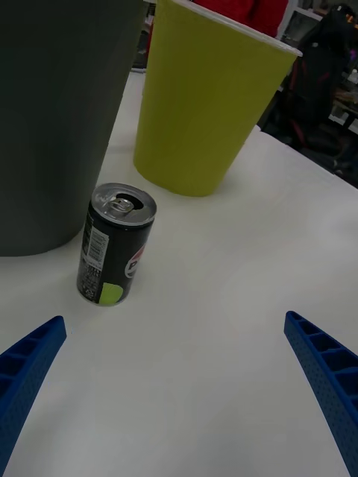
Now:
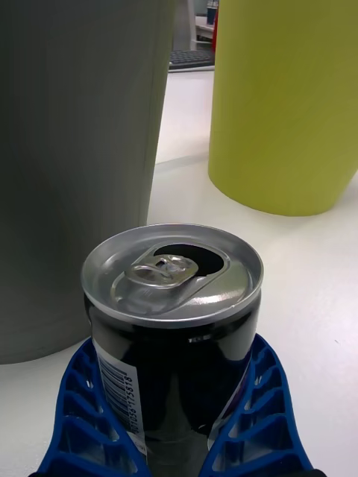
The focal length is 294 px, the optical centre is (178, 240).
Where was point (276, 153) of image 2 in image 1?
[177, 153]
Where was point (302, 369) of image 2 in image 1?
[178, 270]
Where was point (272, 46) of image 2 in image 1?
[177, 91]
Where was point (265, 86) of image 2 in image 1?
[172, 112]
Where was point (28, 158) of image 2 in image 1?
[62, 144]
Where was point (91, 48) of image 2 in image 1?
[95, 106]
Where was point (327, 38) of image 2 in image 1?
[205, 94]
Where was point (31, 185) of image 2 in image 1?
[59, 156]
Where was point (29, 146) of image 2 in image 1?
[64, 140]
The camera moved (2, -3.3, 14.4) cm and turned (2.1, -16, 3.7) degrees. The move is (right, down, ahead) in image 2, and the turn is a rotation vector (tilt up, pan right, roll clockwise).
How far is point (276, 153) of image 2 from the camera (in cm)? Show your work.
Same point in image 1: (177, 153)
Lens distortion: small
Without the rotation = (177, 153) rotated by (-2.1, 16, -3.7) degrees = (255, 159)
Shift in x = 255 - 276 = -21 px
Pixels from centre = 255 - 178 = 77 px
Depth = (focal length × move right - pixels from centre × move ahead) / shift = (294 × 2 - 77 × 14.4) / (-21) = (588 - 1108.8) / (-21) = -520.8 / (-21) = 24.8 cm
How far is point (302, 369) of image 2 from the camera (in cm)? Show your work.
Same point in image 1: (178, 270)
Lens distortion: small
Without the rotation = (178, 270) rotated by (-2.1, 16, -3.7) degrees = (265, 280)
Shift in y = 280 - 369 = -89 px
Pixels from centre = 280 - 240 = 40 px
Depth = (focal length × move down - pixels from centre × move ahead) / shift = (294 × (-3.3) - 40 × 14.4) / (-89) = (-970.2 - 576) / (-89) = -1546.2 / (-89) = 17.4 cm
